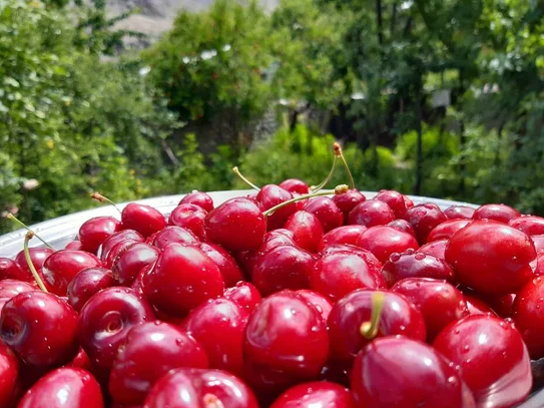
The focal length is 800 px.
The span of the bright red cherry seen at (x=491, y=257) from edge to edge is 24 mm.
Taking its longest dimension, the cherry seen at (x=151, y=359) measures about 22 mm.
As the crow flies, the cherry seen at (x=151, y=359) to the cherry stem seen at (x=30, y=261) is 73 mm.
